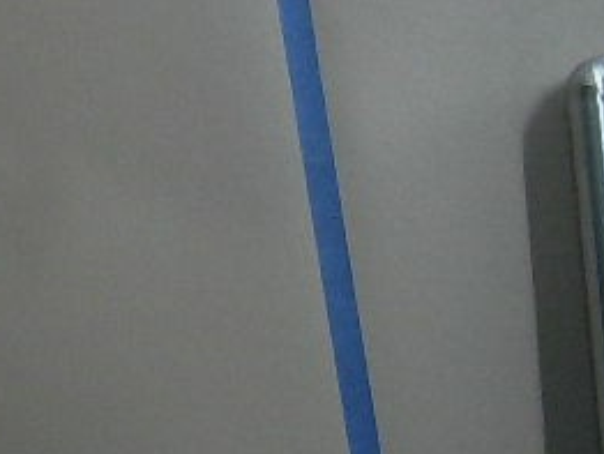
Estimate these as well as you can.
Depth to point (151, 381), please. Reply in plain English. The picture puts point (151, 381) at a depth of 34.7 centimetres.
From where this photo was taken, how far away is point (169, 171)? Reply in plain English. Relative to the camera, point (169, 171) sits at a depth of 34.0 centimetres.
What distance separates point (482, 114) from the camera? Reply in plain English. Point (482, 114) lies at roughly 34.5 centimetres from the camera.
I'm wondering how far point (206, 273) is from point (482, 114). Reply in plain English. As the crow flies, point (482, 114) to point (206, 273) is 10.2 centimetres.
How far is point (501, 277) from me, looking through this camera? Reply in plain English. From the lens, point (501, 277) is about 35.1 centimetres away.
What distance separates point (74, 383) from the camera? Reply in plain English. Point (74, 383) has a depth from the camera of 34.5 centimetres.
